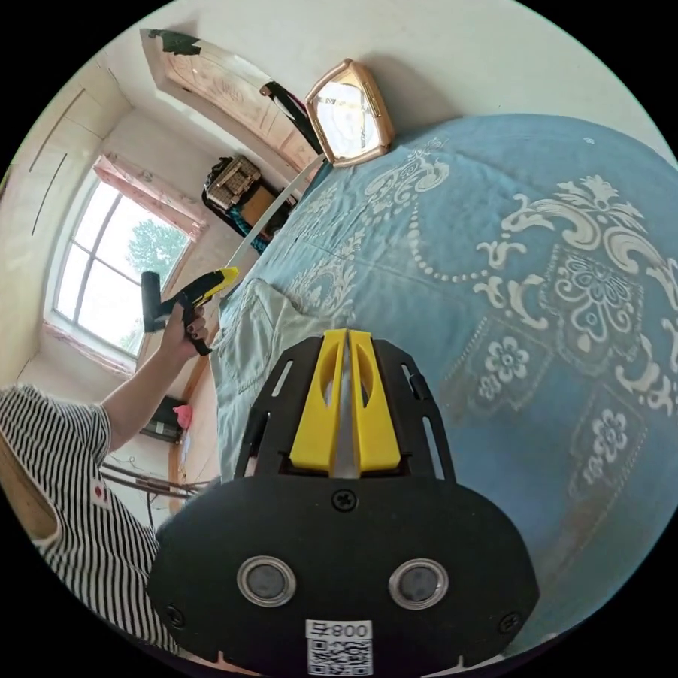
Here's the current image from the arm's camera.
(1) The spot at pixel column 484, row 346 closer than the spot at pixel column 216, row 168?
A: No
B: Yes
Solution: B
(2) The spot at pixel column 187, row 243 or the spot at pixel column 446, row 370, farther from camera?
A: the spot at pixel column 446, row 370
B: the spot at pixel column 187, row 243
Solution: B
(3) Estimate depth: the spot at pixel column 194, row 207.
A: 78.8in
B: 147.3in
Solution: A
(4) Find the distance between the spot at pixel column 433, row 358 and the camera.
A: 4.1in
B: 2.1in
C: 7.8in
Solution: C
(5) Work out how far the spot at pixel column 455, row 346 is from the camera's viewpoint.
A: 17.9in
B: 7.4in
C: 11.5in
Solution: B
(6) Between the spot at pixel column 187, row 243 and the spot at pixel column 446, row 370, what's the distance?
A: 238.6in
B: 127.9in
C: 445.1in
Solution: B
